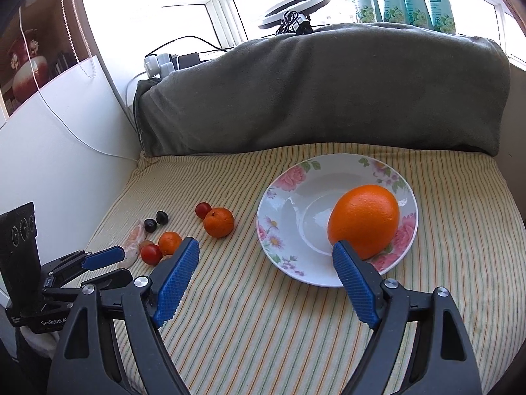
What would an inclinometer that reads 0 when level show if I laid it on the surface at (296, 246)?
31 deg.

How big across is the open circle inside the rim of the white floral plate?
0.167 m.

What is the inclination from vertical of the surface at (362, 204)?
77 deg.

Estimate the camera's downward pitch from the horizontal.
42 deg.

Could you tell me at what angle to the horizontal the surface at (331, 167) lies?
32 deg.

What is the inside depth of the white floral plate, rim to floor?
0.028 m.

